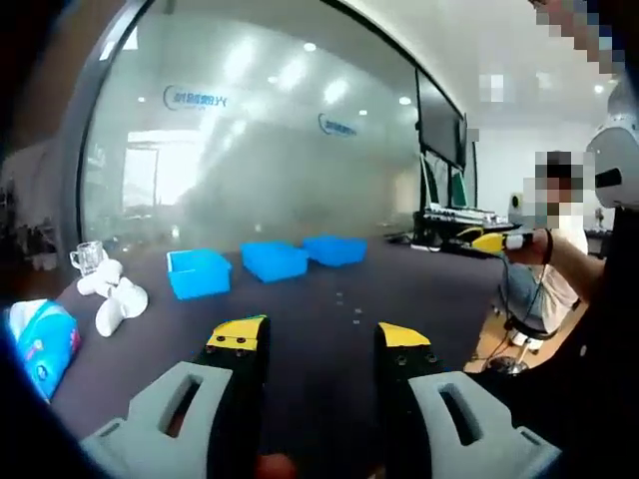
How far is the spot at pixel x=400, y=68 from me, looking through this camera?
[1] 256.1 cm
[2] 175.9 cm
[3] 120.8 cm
3
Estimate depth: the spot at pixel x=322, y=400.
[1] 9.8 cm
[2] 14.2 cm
2
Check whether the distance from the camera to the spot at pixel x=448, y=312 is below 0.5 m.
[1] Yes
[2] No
1
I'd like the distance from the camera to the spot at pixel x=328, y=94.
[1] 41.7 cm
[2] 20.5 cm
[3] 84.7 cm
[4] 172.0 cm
3
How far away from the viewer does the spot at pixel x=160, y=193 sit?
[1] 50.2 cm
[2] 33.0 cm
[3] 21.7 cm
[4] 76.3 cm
1
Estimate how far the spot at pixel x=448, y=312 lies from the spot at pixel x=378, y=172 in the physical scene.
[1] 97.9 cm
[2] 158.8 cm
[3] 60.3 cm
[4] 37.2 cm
1
